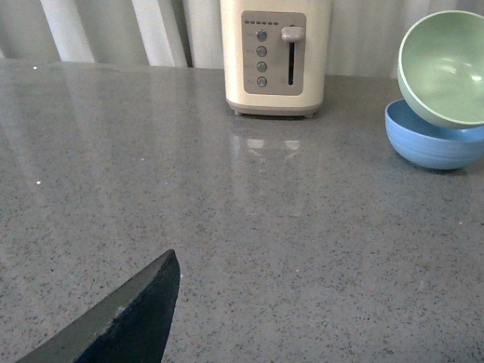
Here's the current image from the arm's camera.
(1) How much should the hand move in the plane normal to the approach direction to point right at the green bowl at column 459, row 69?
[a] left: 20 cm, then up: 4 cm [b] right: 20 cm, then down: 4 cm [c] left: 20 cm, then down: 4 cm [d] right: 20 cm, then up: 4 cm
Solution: [b] right: 20 cm, then down: 4 cm
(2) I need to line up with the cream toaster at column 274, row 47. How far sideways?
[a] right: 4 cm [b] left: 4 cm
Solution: [b] left: 4 cm
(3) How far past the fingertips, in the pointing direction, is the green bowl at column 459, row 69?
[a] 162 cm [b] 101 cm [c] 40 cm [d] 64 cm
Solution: [c] 40 cm
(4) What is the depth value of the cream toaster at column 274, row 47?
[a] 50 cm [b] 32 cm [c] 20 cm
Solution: [a] 50 cm
